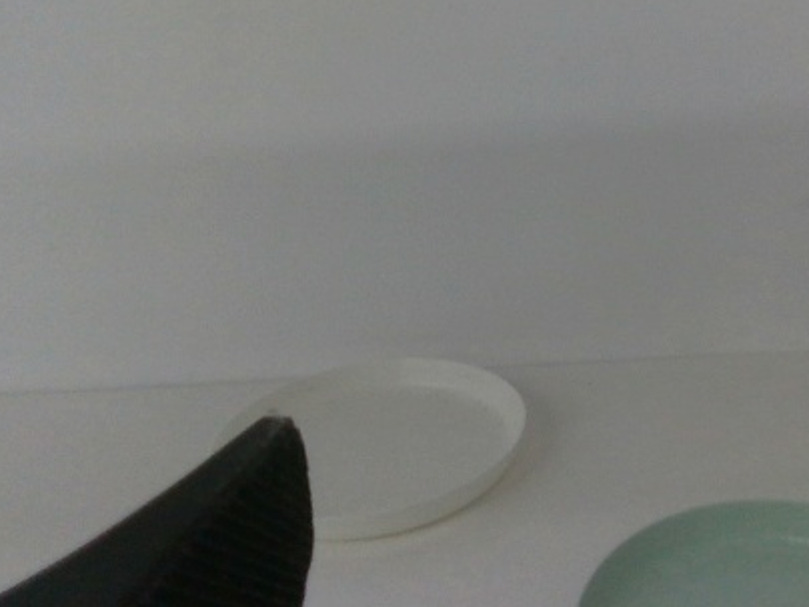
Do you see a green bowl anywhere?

yep

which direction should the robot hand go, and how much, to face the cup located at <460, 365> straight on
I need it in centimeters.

I can't tell, because I don't see any cup.

